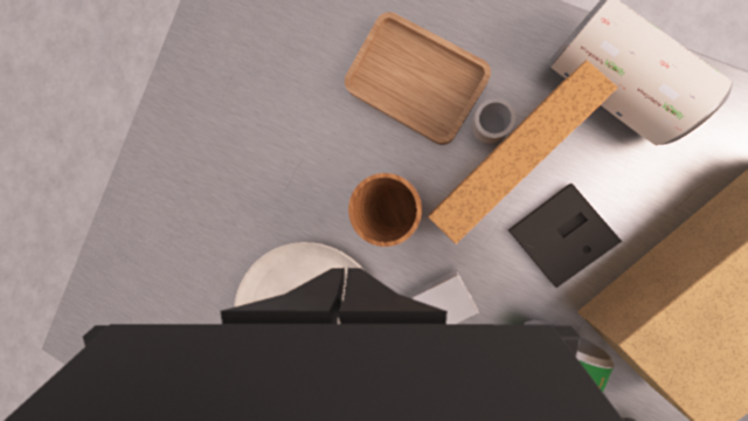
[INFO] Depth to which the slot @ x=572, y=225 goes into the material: 0.6 cm
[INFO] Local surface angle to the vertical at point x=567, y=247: 90°
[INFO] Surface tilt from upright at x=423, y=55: 90°
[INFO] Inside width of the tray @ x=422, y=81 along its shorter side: 7.6 cm
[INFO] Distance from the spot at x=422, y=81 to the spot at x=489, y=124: 7.9 cm
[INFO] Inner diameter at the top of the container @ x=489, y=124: 2.8 cm
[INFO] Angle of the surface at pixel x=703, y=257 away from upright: 0°
